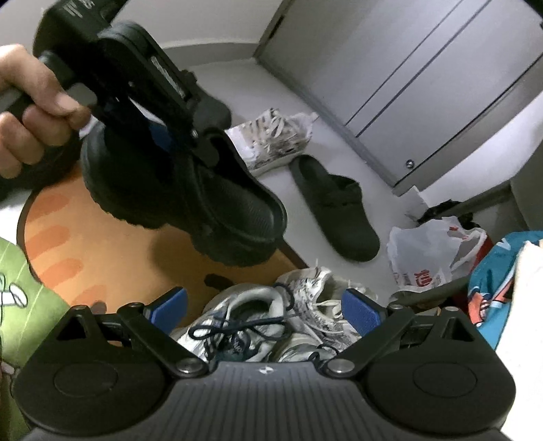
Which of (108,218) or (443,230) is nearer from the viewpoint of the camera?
(108,218)

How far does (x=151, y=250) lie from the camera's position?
1.213ft

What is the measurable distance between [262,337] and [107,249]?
0.867 feet

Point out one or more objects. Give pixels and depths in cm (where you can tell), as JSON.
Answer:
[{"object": "green patterned fabric", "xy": [14, 300]}, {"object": "orange mat", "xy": [97, 258], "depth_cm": 32.0}, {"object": "black clog", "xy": [200, 203]}]

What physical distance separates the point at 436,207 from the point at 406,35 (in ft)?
1.842

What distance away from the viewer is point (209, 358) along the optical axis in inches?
9.40

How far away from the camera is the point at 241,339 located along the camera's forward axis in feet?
0.857

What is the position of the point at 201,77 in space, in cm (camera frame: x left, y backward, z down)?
(20.3, -65.6, -42.3)

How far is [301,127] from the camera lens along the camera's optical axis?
57.3cm

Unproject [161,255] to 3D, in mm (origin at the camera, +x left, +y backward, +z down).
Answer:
(172, -374, 54)

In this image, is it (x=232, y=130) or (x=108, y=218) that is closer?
(x=108, y=218)

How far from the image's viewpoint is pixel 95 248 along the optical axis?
0.324 meters

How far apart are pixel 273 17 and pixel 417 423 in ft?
3.410

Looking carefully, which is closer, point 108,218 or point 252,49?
point 108,218

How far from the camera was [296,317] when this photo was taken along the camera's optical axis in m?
0.385

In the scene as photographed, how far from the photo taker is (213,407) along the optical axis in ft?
0.132

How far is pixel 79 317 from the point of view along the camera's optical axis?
66mm

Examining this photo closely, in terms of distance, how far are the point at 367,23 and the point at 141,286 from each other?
2.925 feet
